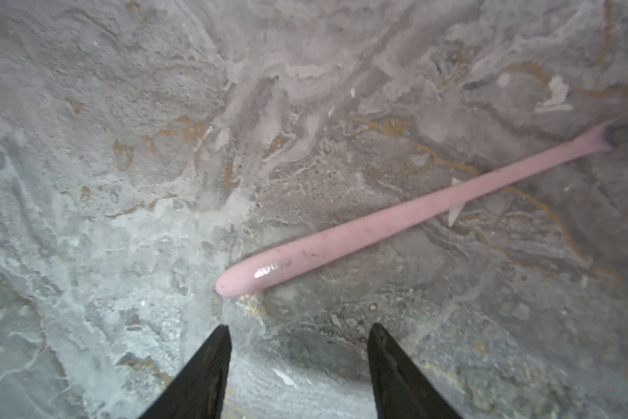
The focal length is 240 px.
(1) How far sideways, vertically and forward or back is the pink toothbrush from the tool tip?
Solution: 0.5 cm left, 1.6 cm up and 2.7 cm forward
